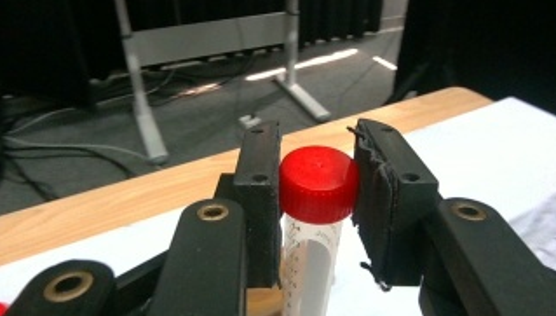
(1) Not the pixel distance, the real one: how far is the red-capped tube at [312, 271] from point [255, 18]? A rough figure will do.
Solution: ~174 centimeters
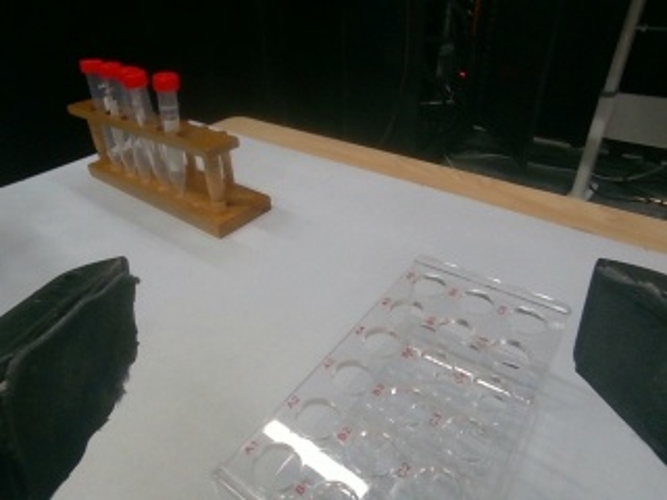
(2) Not the pixel distance, the real one: how far is the wooden tube rack at [167, 178] from point [338, 128]? A rough figure will do.
Solution: ~130 centimeters
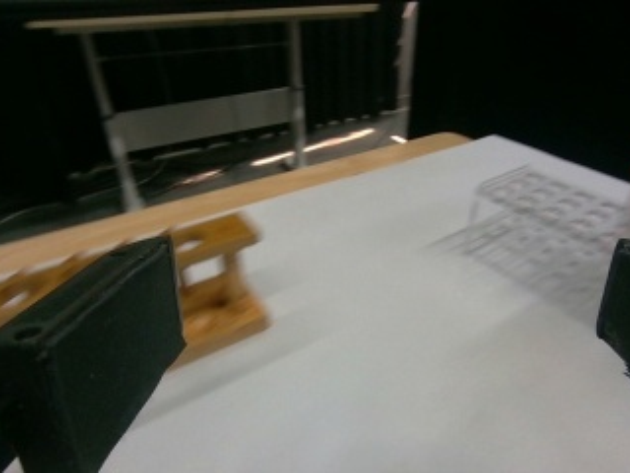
(3) Not the pixel distance, the real one: how far is point [217, 341] from point [162, 405]? A rough figure will do.
Solution: ~5 centimeters
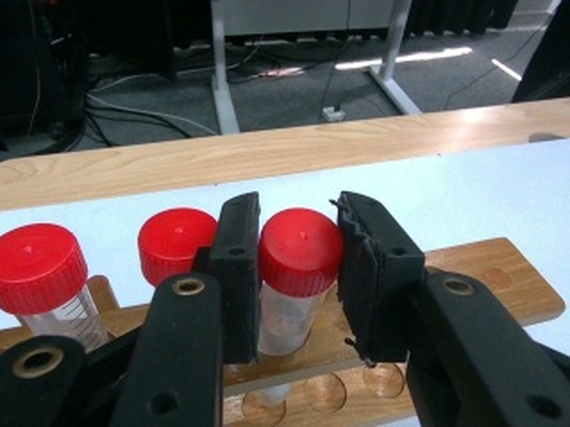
(4) Not the pixel distance, the real one: how far is the wooden rack at [499, 276] from point [388, 129]? A rough figure will do.
Solution: ~29 centimeters
